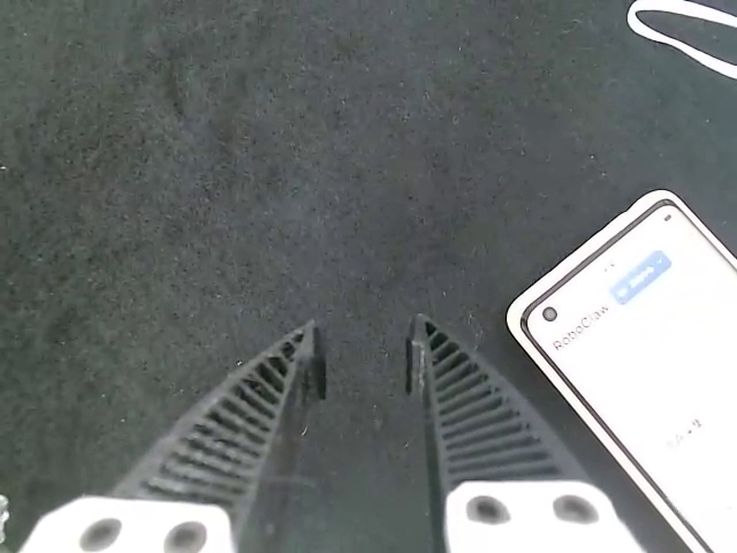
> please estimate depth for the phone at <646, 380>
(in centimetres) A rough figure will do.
17cm
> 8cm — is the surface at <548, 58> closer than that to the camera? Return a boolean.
False
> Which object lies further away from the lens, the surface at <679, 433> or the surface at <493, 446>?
The surface at <679, 433>
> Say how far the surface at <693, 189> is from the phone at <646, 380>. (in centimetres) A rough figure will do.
7cm
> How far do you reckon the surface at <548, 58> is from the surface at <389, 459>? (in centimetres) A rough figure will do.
16cm
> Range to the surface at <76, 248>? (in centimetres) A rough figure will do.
19cm
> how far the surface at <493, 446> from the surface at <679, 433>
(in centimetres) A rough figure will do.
12cm
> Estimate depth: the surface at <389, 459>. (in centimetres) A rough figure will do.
18cm
